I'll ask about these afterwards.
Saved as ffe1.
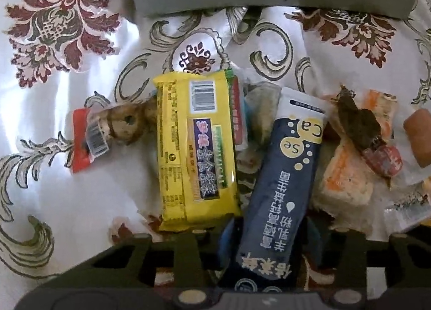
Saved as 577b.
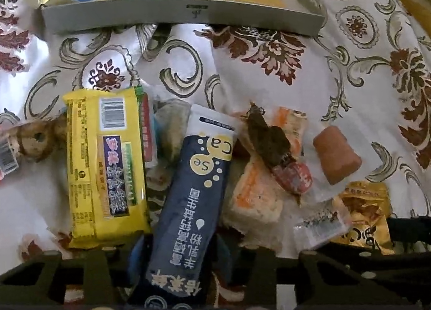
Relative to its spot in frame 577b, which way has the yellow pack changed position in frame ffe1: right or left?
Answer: right
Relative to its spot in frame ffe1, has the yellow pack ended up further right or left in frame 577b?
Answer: left
